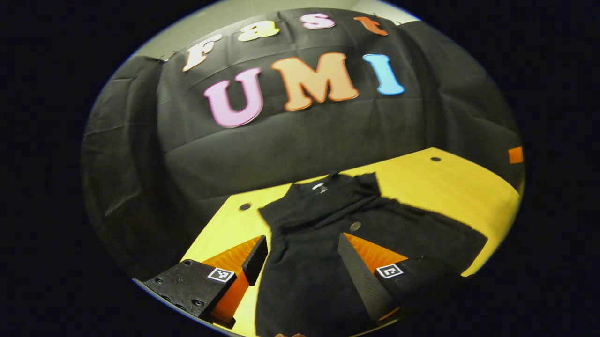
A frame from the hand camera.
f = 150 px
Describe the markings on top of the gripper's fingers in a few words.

small black-and-white square tags

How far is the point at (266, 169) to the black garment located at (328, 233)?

46.1 centimetres.

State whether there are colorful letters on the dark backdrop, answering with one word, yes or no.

yes

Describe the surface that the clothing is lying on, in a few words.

a flat yellow tabletop

